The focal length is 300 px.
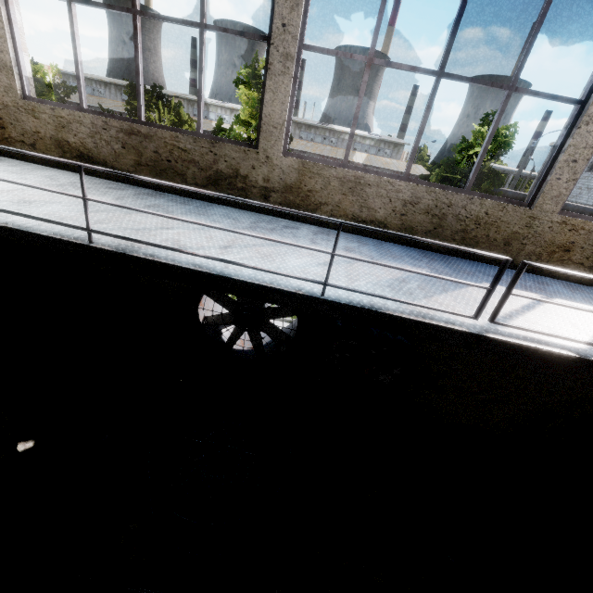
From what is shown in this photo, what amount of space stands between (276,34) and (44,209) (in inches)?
137

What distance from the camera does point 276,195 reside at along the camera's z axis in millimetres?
4668

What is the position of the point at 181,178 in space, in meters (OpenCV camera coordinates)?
(-1.84, -1.89, 4.74)

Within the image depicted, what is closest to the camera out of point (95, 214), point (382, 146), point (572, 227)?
point (95, 214)

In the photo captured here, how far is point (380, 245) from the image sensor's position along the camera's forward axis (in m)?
4.51

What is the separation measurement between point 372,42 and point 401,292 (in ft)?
10.7

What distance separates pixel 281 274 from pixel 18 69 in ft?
17.9

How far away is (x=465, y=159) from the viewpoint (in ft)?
60.5

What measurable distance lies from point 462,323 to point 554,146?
3501mm

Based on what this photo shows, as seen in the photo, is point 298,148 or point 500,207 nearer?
point 500,207

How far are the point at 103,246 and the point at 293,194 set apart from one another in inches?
112

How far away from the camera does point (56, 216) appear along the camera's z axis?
3.08 meters

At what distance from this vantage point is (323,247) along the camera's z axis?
3854mm

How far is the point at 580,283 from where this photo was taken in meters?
4.67

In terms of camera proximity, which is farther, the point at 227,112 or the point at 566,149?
the point at 227,112

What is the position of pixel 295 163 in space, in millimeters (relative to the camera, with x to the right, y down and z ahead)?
(-21, -1985, 4426)

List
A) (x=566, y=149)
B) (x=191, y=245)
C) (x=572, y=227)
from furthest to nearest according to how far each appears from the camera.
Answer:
(x=572, y=227) → (x=566, y=149) → (x=191, y=245)

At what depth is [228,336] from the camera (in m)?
6.48

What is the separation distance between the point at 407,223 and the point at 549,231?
2051 millimetres

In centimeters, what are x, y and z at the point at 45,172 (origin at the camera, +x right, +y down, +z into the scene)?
(-387, -191, 457)

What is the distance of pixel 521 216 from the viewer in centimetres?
435

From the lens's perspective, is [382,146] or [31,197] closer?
[31,197]

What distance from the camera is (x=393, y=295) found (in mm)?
2918
